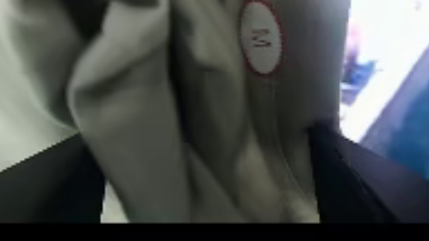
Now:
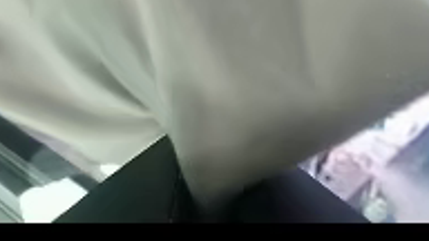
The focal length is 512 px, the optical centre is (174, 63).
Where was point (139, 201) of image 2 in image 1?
on the gripper
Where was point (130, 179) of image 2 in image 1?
on the gripper
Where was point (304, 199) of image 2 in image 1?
on the gripper
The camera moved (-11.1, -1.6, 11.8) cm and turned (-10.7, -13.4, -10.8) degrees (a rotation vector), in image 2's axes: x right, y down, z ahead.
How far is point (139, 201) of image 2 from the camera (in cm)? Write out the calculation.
In image 1: it moves with the camera, so can't triangulate
Depth ~ 10.6 cm
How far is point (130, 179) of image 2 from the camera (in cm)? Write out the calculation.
In image 1: it moves with the camera, so can't triangulate
Depth ~ 11.7 cm
